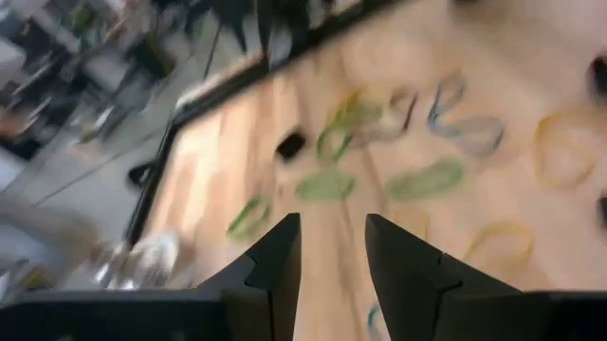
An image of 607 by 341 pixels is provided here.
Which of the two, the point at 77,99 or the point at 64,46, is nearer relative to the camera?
the point at 64,46

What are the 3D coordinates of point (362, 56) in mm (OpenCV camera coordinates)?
(94, -195, 510)

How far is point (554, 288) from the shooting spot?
0.680 feet

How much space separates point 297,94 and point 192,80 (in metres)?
3.53

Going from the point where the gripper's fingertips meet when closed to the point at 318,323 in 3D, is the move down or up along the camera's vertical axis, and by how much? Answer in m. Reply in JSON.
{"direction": "down", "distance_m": 0.116}

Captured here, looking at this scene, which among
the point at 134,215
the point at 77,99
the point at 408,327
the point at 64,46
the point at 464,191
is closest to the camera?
the point at 408,327

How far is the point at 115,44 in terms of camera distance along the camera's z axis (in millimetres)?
3812

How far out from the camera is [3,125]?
3.60 meters

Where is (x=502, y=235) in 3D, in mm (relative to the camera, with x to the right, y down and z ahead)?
(157, 50, 243)

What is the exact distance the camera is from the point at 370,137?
38.5 centimetres

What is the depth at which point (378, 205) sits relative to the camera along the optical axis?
12.59 inches

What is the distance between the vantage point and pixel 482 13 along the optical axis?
0.42 metres

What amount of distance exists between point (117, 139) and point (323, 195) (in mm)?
4077

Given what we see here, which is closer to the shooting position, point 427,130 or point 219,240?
point 427,130

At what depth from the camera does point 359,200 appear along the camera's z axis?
33.5 cm

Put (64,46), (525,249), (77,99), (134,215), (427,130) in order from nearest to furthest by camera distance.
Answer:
(525,249)
(427,130)
(134,215)
(64,46)
(77,99)

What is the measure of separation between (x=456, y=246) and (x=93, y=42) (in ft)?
15.32

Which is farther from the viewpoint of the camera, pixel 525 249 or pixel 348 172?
pixel 348 172

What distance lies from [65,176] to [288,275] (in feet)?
15.60

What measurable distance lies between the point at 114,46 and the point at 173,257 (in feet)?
14.54

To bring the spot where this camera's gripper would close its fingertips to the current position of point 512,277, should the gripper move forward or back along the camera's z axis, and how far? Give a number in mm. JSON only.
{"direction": "forward", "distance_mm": 113}

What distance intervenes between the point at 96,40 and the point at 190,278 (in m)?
4.45

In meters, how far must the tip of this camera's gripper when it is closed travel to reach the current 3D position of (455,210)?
0.21

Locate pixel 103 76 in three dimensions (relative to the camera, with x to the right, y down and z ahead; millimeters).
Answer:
(-2605, -1252, 3914)

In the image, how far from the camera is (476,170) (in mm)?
288

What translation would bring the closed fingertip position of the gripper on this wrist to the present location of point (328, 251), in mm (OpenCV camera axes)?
(13, 61, 206)

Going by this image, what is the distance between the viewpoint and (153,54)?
3904 millimetres
